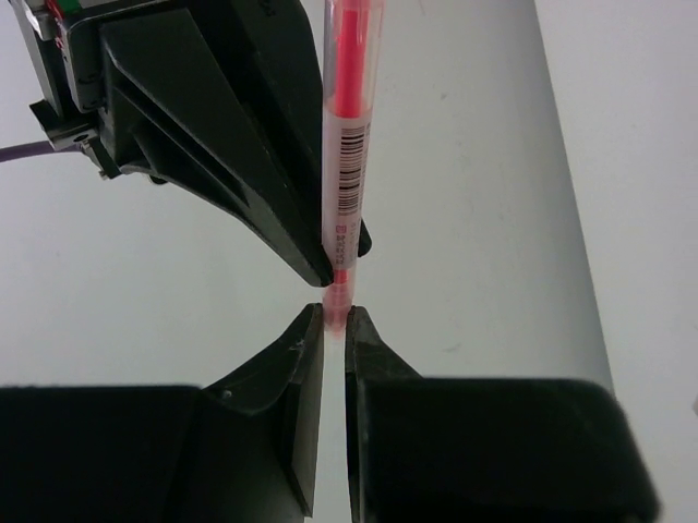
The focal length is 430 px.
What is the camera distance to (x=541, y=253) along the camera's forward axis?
639 millimetres

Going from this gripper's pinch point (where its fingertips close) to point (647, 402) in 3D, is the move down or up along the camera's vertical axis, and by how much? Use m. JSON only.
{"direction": "down", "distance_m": 0.132}

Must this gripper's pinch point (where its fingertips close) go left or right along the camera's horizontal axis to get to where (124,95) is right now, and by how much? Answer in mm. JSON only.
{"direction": "left", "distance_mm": 56}

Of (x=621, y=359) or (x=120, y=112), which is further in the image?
(x=621, y=359)

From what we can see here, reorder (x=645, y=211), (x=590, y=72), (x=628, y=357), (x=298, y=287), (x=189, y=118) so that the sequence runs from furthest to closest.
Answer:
(x=298, y=287) > (x=628, y=357) > (x=590, y=72) > (x=645, y=211) > (x=189, y=118)

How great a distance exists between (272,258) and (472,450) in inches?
26.69

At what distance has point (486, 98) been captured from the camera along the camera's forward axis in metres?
0.640

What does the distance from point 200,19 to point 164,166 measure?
0.181 ft

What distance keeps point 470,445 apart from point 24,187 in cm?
100.1

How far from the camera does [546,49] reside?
1.778ft

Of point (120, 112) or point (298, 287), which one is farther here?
point (298, 287)

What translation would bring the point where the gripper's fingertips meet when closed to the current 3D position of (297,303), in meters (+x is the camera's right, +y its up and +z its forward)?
(-0.083, -0.042, 0.541)

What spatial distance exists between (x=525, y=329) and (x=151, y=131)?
2.054 feet

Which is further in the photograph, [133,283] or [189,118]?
[133,283]

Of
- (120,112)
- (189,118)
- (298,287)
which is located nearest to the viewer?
(189,118)

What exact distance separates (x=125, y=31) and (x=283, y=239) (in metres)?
0.060

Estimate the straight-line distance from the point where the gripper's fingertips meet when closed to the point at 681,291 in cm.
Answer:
34.9

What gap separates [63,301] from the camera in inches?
31.48

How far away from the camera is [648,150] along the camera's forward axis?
1.177 feet

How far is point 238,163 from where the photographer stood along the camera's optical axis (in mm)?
106

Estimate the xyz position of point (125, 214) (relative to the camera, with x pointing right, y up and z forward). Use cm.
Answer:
(-40.1, 9.4, 75.0)

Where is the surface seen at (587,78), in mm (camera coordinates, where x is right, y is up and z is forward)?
(249, 200, 446)

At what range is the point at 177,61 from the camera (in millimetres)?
100

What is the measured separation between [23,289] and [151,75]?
0.938 m

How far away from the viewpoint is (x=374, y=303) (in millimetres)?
706

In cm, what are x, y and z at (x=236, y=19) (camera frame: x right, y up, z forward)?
(-2.9, 6.3, 10.7)

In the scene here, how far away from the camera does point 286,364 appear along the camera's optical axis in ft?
0.302
